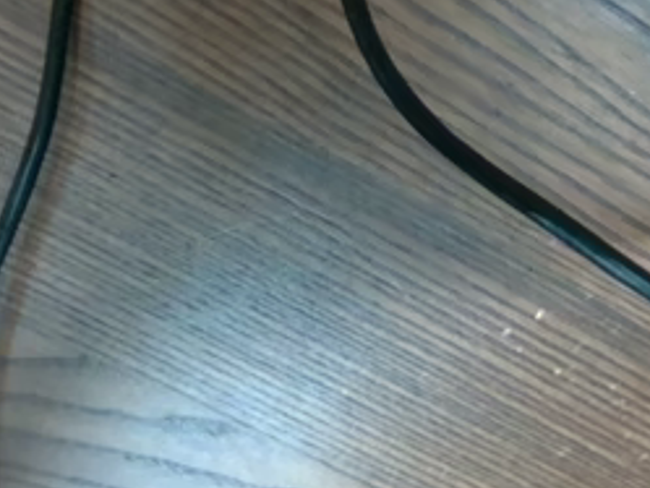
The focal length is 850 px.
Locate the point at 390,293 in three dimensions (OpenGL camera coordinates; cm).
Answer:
(1.9, -1.4, -23.9)

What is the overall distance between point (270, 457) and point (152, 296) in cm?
6.4

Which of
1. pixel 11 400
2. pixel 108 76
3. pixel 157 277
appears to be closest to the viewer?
pixel 108 76

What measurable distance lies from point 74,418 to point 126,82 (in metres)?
0.109

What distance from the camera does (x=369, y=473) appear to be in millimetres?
264

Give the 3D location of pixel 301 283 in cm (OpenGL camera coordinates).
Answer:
(-0.6, -1.1, -24.1)

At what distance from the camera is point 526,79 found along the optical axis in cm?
21.2

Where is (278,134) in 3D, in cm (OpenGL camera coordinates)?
(-1.2, 2.8, -22.5)

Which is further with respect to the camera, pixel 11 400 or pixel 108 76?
pixel 11 400

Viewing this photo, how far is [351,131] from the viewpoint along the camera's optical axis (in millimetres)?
223

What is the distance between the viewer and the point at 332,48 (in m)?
0.215

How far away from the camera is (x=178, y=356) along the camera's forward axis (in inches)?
10.02

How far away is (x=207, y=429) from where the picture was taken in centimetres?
26.4

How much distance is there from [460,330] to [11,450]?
5.87 inches

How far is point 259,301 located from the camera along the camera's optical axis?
0.245 meters

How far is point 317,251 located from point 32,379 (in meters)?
0.099

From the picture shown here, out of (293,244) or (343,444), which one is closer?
(293,244)

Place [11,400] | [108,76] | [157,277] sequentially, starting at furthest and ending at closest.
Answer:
1. [11,400]
2. [157,277]
3. [108,76]

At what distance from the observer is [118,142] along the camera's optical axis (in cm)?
23.0

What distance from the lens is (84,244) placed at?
0.243 metres

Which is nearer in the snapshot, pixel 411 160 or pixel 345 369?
pixel 411 160
